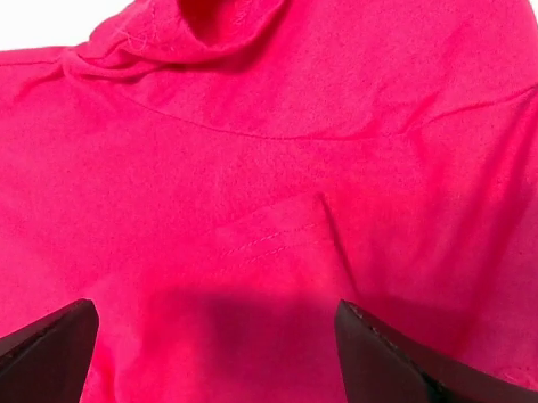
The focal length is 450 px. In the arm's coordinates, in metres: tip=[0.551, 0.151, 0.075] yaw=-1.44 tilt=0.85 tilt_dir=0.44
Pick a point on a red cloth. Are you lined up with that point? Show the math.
Red cloth: at (254, 153)
Spot straight below the gripper: (257, 289)
Gap right in the picture ≈ -0.002 m
Gap up in the picture ≈ 0.060 m
Picture right, in the arm's axes = (cos(yaw), sin(yaw)) = (cos(-1.44), sin(-1.44)) = (0.130, -0.991)
Picture up, in the arm's axes = (-sin(yaw), cos(yaw)) = (0.991, 0.130)
Move = gap right · picture right + gap up · picture up = -0.002 · (0.130, -0.991) + 0.060 · (0.991, 0.130) = (0.059, 0.010) m
Goal = tip + move = (0.551, 0.151) + (0.059, 0.010) = (0.610, 0.161) m
Distance to move = √(0.059² + 0.010²) = 0.060 m
Lined up (within 0.02 m)? 0.060 ≥ 0.02, so no
